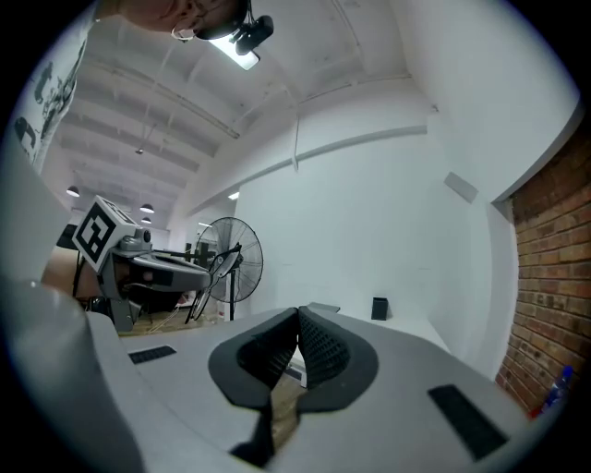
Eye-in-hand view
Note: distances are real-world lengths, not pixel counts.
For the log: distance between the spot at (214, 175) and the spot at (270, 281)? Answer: About 274.8cm.
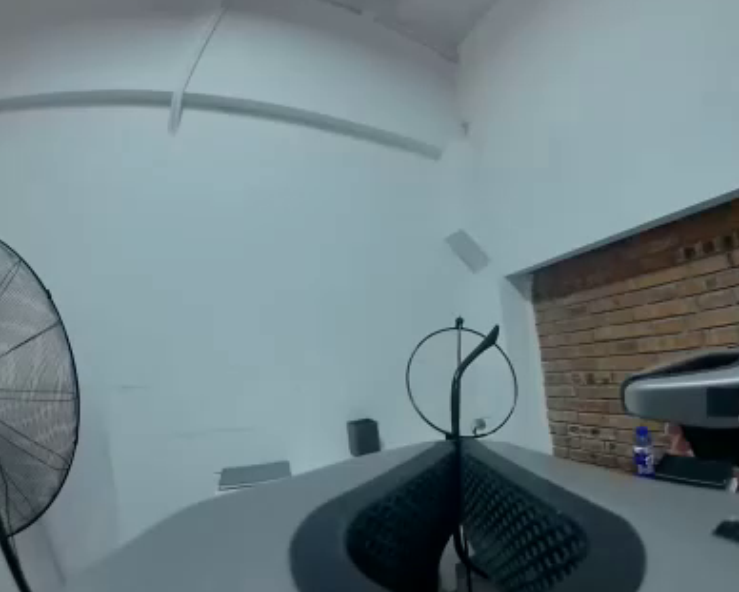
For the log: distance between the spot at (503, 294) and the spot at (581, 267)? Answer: About 39.4cm.
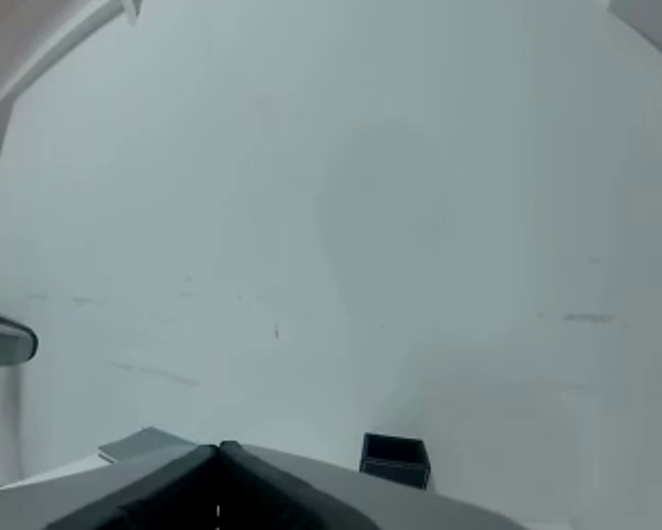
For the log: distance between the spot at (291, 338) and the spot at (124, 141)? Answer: About 71.0cm.
